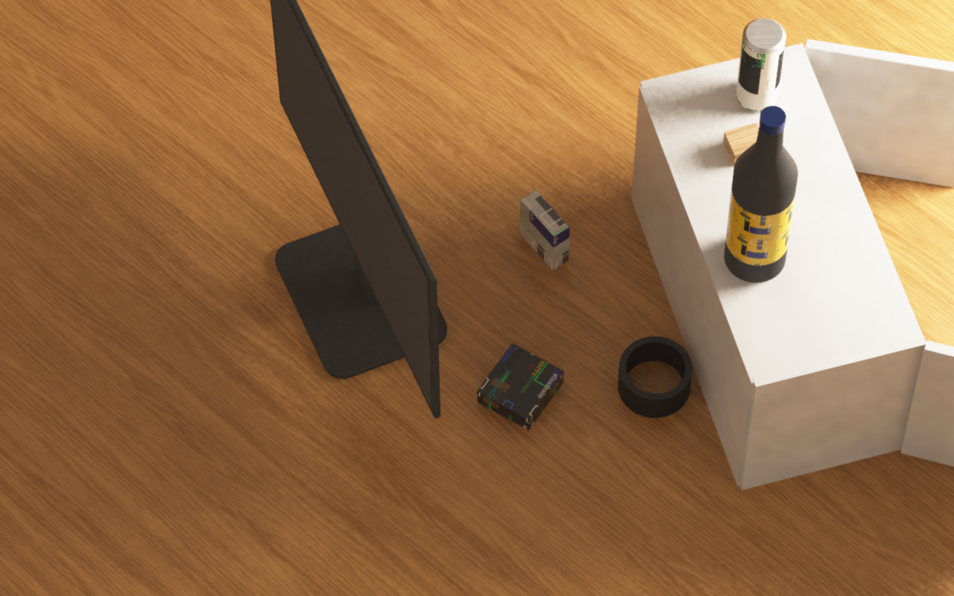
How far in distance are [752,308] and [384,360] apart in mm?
524

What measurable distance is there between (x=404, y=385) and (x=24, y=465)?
0.49m

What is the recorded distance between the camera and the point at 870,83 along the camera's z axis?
4.16 meters

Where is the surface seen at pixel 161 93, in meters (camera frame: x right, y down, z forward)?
(-0.430, -0.279, 4.410)

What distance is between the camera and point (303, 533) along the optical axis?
4.06 meters

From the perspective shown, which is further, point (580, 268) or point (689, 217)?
point (580, 268)

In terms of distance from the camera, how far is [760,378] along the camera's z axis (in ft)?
12.70

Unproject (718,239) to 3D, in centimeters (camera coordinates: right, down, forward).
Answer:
(29.7, -7.2, 397.4)

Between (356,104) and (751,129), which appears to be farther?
(356,104)

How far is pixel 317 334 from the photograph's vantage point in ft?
13.77

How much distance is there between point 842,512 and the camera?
4.07m

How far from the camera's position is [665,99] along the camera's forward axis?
13.397 feet

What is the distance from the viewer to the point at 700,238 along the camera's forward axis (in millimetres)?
3975

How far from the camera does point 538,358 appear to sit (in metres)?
4.15

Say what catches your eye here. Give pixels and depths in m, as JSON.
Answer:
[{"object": "can", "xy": [760, 64], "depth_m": 3.982}]

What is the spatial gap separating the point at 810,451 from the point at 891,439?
111 mm

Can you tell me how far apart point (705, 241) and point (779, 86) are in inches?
10.03
